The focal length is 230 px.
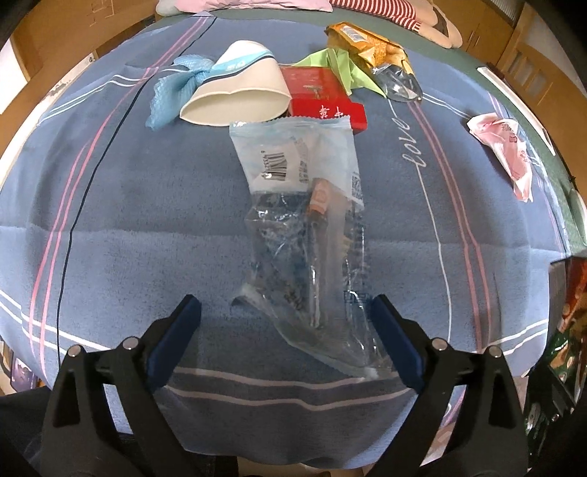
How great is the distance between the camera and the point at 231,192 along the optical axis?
0.136 metres

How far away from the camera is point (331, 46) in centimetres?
16.6

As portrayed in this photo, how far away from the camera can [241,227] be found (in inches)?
5.04

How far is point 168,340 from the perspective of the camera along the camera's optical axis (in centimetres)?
7.2

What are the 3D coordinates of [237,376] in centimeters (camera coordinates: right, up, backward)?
(-2.4, -7.1, -9.7)

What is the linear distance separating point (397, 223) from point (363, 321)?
69mm

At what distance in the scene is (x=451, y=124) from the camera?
0.200m

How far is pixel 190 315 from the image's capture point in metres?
0.095

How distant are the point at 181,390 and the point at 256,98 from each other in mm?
192

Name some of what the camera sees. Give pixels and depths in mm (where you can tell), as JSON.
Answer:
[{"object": "clear plastic wrapper", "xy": [304, 228]}, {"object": "blue striped blanket", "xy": [128, 205], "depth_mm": 129}, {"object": "tipped white paper cup", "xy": [239, 95], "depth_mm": 140}, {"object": "orange snack bag", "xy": [367, 40]}, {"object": "red box", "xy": [323, 98], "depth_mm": 141}]

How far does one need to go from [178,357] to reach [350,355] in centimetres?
8.5

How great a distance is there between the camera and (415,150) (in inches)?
6.65

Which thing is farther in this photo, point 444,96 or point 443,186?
point 444,96

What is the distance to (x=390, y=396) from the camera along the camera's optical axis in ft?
0.312

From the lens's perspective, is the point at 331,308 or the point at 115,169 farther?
the point at 115,169

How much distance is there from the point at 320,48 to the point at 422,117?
18.4 centimetres

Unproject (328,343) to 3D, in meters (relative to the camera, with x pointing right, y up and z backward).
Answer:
(0.022, -0.055, -0.105)

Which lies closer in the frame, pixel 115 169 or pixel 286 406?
pixel 286 406
